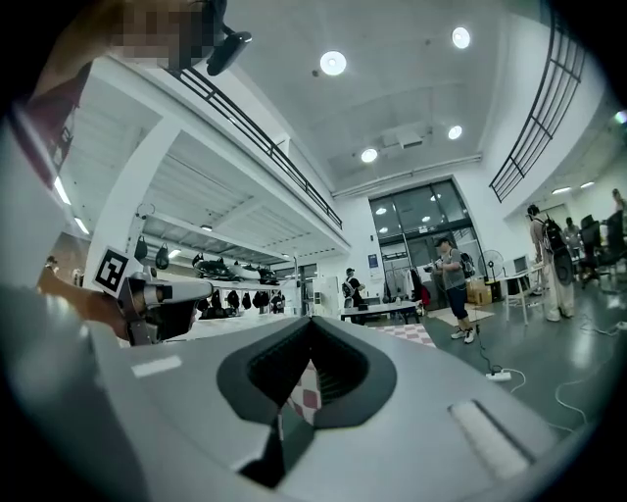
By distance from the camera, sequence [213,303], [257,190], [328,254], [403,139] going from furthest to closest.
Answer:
[328,254] → [403,139] → [257,190] → [213,303]

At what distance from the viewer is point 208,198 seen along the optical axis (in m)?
2.192

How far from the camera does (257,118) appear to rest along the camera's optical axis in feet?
9.839

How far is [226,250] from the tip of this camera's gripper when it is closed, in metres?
1.880

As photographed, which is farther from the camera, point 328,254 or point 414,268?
point 328,254

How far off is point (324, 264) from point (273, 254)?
3987mm

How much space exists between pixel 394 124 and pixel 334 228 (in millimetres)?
4180

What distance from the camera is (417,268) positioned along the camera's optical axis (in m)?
4.430

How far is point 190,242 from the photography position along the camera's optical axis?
4.397 ft

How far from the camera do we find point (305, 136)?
162.72 inches

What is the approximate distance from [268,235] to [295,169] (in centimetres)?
187.4

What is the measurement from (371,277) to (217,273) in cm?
459.6

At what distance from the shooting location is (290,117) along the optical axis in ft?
10.867

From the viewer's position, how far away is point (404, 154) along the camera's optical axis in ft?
14.887

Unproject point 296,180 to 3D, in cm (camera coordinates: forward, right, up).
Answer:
(333.5, -45.4, 153.9)

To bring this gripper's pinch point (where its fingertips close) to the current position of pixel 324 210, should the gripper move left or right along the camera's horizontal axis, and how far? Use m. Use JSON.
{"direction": "right", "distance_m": 0.296}

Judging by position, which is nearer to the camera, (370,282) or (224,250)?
(224,250)

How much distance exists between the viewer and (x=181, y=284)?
0.167 meters

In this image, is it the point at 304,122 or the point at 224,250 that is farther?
the point at 304,122

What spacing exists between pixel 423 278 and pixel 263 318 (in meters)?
4.987

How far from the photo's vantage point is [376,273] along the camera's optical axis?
186.88 inches

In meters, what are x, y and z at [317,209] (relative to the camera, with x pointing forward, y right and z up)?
(3.073, 0.052, 0.769)

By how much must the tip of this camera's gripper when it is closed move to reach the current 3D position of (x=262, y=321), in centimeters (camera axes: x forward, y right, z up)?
(146.0, -61.7, -82.9)

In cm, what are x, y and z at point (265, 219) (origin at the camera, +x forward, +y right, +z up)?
(314.0, -108.9, 58.5)

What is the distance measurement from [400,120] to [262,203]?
17.006ft

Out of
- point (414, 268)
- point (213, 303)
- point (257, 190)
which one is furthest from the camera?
point (414, 268)

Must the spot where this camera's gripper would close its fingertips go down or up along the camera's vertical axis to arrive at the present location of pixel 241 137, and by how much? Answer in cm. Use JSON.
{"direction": "up", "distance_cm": 135.6}
